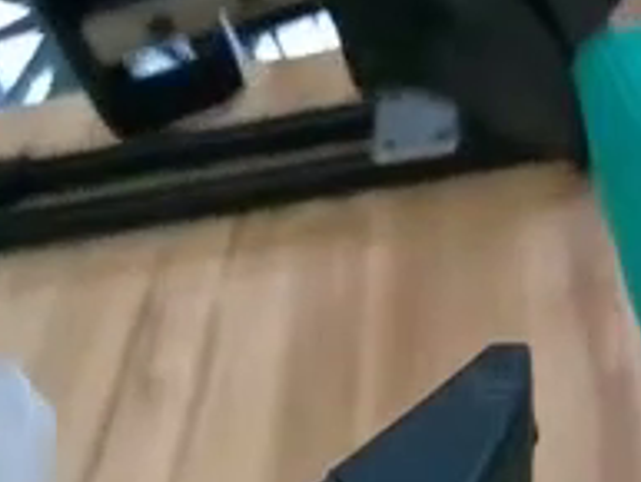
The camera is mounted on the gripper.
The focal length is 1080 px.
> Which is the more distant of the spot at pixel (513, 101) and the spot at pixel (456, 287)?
The spot at pixel (456, 287)
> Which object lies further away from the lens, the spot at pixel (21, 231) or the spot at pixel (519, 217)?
The spot at pixel (21, 231)
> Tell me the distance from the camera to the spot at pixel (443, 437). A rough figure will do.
82mm
